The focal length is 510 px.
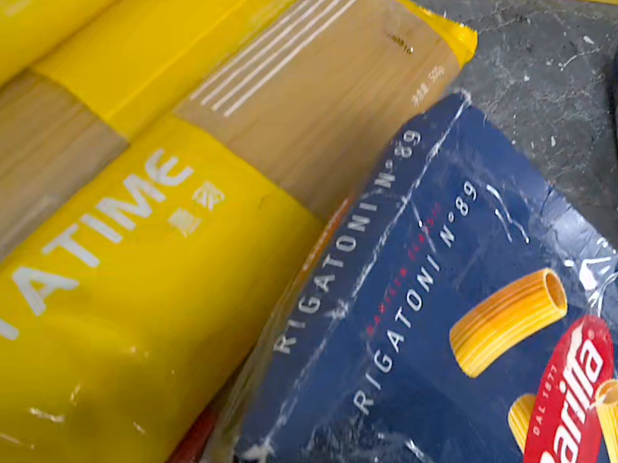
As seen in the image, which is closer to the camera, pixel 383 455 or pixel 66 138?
pixel 383 455

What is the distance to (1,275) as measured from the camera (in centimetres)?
18.3

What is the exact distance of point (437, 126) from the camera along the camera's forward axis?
0.174m

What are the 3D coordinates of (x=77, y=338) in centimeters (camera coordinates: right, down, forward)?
(-6.7, 3.2, 17.5)

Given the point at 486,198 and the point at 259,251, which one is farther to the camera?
the point at 259,251

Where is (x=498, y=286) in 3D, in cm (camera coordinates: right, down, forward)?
(6.7, 1.8, 16.9)

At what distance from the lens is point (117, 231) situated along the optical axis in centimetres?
19.3

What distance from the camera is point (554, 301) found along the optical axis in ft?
0.578

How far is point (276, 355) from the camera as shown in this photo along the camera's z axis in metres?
0.133

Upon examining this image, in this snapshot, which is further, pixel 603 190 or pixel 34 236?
pixel 603 190

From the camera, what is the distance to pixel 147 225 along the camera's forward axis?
196 mm

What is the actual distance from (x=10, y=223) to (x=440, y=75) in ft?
0.633

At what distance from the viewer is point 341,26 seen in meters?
0.258

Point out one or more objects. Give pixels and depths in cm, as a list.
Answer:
- wide Barilla pasta box [490,367]: 15.8 cm

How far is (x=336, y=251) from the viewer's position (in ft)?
0.494

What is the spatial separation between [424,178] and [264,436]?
0.088 metres

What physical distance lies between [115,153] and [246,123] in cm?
5.0

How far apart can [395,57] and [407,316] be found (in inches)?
5.85
